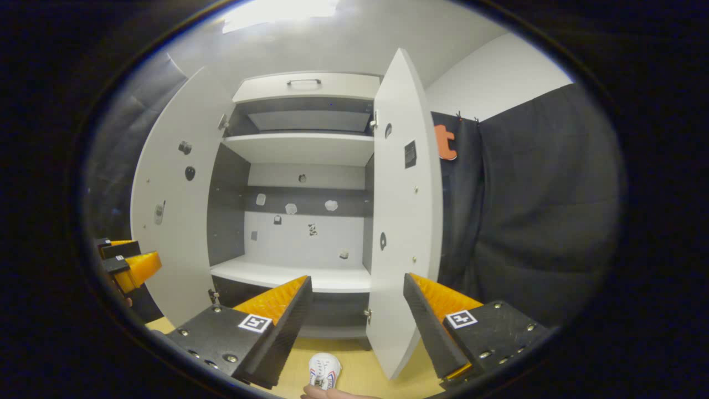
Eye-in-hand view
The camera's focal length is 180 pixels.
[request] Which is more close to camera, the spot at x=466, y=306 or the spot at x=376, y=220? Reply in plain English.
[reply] Measured from the camera, the closer of the spot at x=466, y=306 and the spot at x=376, y=220 is the spot at x=466, y=306.
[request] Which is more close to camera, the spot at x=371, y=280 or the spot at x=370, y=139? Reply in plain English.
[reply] Measured from the camera, the closer of the spot at x=371, y=280 and the spot at x=370, y=139 is the spot at x=371, y=280.
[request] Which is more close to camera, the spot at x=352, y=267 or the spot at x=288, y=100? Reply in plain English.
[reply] Measured from the camera, the closer of the spot at x=352, y=267 and the spot at x=288, y=100 is the spot at x=288, y=100.
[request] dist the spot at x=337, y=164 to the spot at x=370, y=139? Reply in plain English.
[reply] distance from the spot at x=337, y=164 to the spot at x=370, y=139 is roughly 266 millimeters
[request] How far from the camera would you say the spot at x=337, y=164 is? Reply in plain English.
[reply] The spot at x=337, y=164 has a depth from the camera of 712 millimeters.
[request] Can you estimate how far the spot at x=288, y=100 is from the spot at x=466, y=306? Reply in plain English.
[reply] The estimated distance from the spot at x=288, y=100 to the spot at x=466, y=306 is 674 millimeters.
